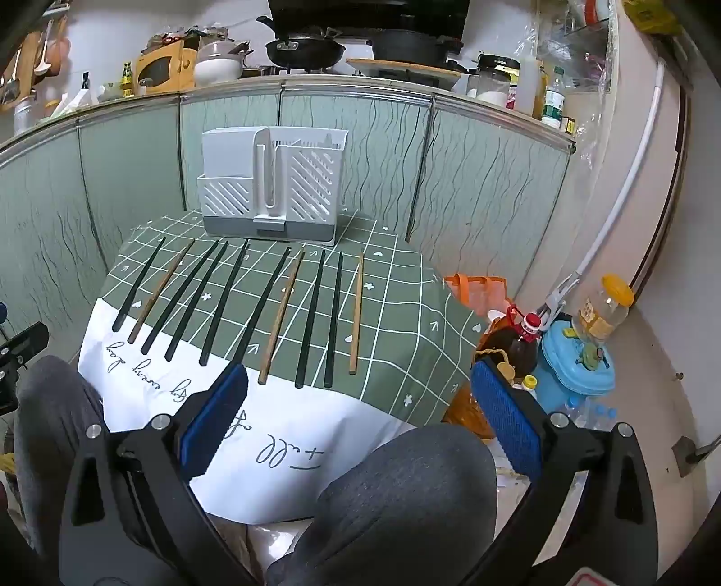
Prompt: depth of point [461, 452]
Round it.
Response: 0.18 metres

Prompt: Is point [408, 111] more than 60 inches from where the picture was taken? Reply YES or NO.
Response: NO

